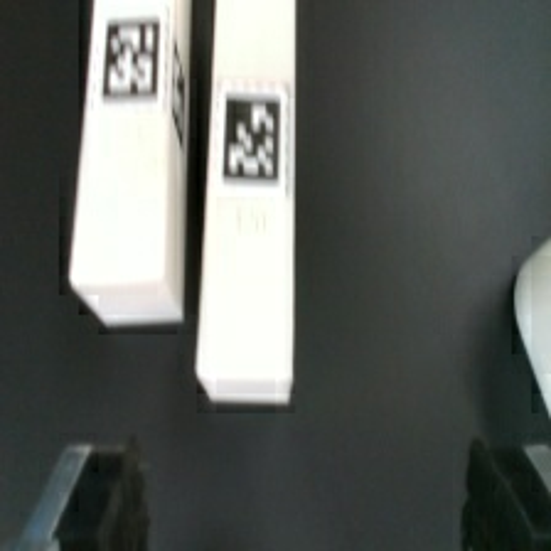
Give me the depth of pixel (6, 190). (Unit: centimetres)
It's roughly 16.8 centimetres from the lens.
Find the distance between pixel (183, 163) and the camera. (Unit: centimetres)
Depth: 16.3 centimetres.
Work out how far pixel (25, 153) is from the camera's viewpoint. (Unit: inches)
Somewhere near 6.7 inches.
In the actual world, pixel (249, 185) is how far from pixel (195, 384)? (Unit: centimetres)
approx 5.1 centimetres
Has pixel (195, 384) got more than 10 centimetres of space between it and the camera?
Yep.
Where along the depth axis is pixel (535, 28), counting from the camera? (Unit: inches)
7.4 inches from the camera.
